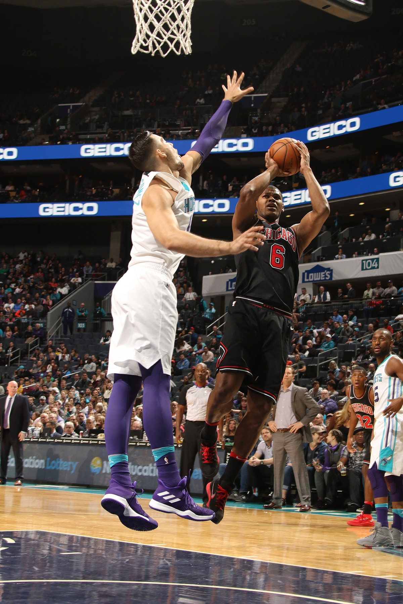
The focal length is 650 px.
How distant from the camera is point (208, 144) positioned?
433 cm

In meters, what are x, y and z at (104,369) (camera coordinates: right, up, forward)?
(-2.91, -2.03, 19.64)

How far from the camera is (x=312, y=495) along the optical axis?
34.0 feet

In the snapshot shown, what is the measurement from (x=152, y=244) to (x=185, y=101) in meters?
30.7

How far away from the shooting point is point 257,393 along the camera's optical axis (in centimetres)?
413

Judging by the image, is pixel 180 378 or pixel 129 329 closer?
pixel 129 329

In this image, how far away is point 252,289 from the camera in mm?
4230

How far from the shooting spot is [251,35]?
35312mm

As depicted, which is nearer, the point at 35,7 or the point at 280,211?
the point at 280,211

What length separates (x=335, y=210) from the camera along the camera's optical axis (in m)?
28.6

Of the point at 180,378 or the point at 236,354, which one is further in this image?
the point at 180,378

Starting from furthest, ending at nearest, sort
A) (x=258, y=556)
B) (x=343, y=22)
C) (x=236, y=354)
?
(x=343, y=22)
(x=258, y=556)
(x=236, y=354)

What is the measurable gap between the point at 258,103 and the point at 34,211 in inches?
468

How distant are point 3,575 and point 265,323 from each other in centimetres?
238

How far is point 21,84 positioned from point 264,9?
1398 centimetres

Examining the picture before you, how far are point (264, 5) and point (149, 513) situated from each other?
107 feet

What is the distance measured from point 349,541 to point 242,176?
86.8ft

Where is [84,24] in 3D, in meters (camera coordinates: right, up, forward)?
(-6.59, 15.68, 36.91)

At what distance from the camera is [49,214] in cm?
3003

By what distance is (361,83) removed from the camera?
27406 mm

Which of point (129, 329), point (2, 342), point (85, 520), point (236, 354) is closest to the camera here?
point (129, 329)

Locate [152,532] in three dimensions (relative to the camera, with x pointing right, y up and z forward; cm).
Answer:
(-52, -246, 698)

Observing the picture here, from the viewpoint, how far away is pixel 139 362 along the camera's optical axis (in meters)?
3.39
